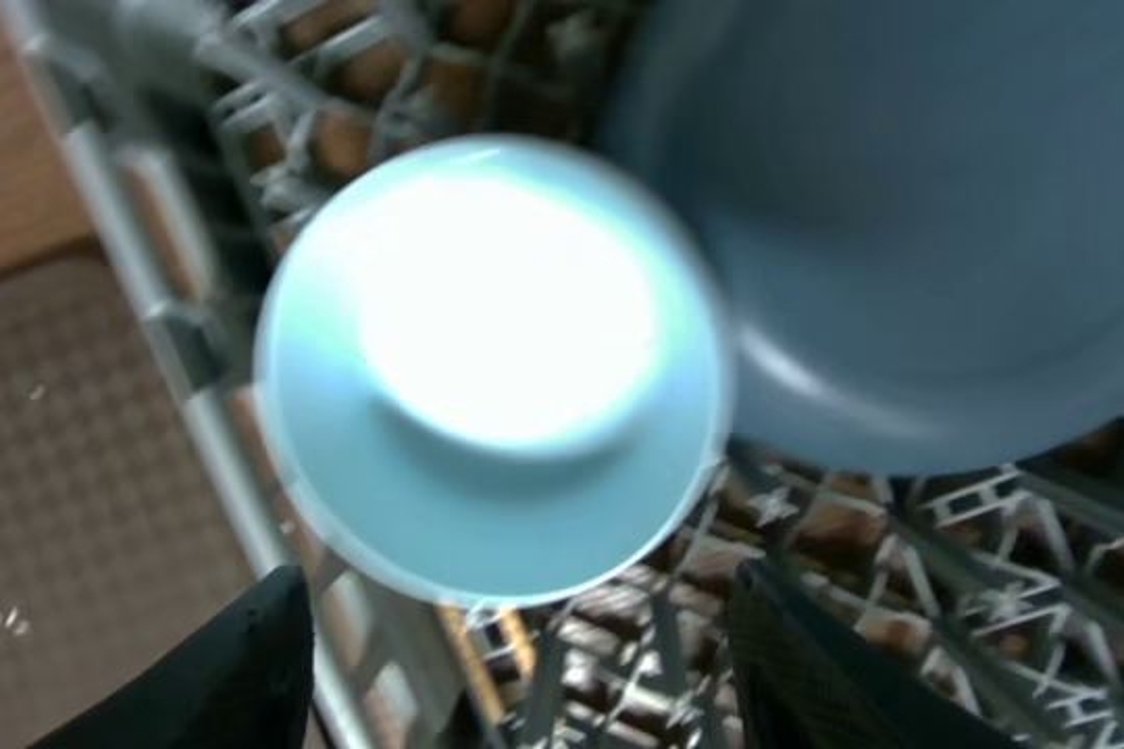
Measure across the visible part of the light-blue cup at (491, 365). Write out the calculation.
True span ≈ 12.5 cm
Edges: (414, 153), (574, 591)
Span in pixels = √((574 - 414)² + (591 - 153)²) = 466 px
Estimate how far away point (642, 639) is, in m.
0.305
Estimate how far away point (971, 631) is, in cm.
28.0
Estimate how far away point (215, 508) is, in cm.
33.4
